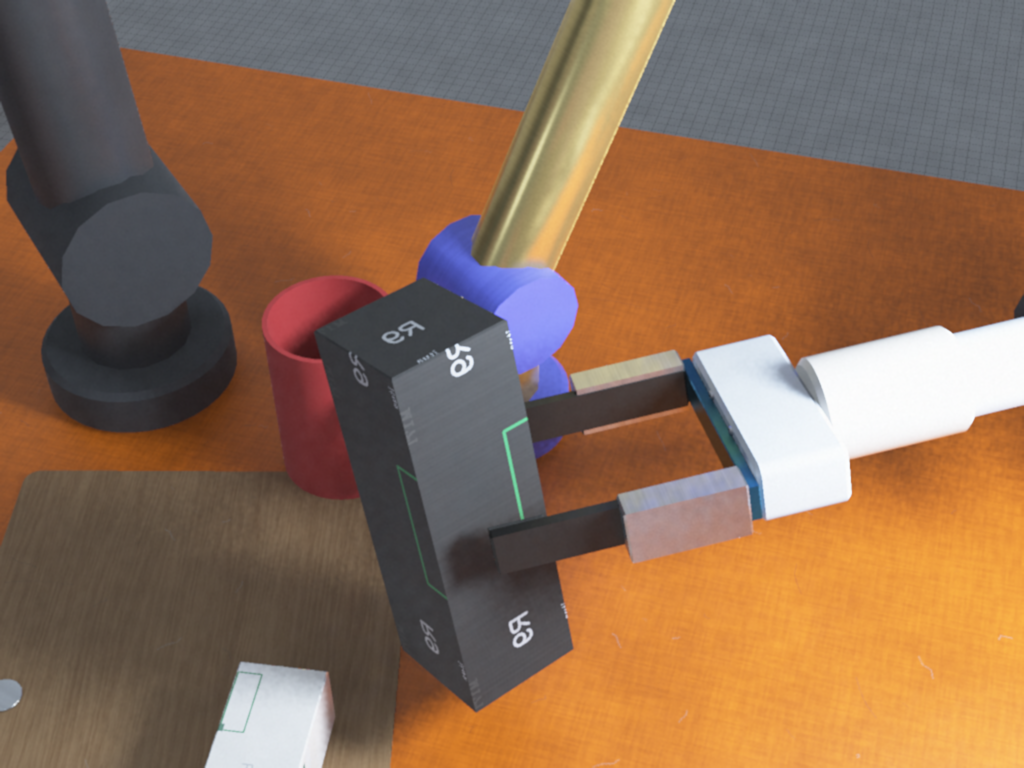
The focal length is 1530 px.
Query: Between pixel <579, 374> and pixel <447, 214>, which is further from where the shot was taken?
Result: Pixel <447, 214>.
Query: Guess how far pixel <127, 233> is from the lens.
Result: 88.7 centimeters.
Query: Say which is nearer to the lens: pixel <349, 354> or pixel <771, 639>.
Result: Pixel <349, 354>.
